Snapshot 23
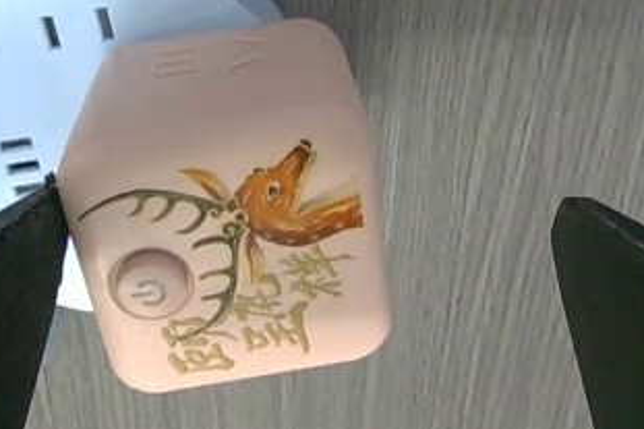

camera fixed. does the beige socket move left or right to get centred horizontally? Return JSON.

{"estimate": "right"}

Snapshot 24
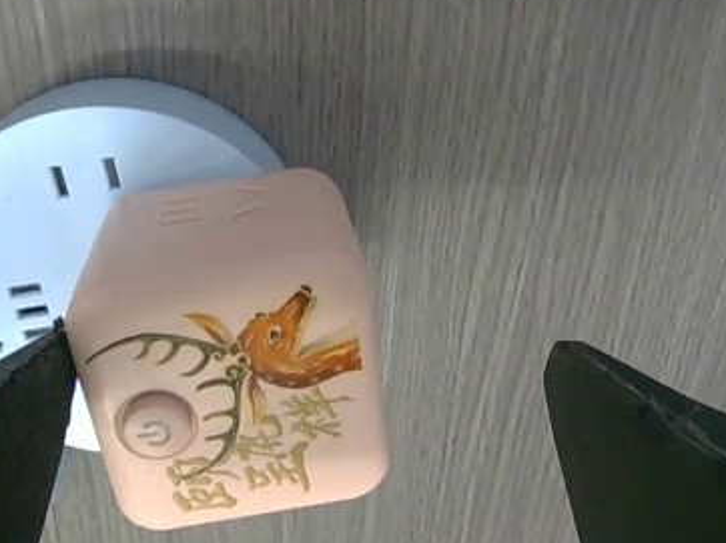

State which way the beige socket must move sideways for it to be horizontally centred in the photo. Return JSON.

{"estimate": "right"}

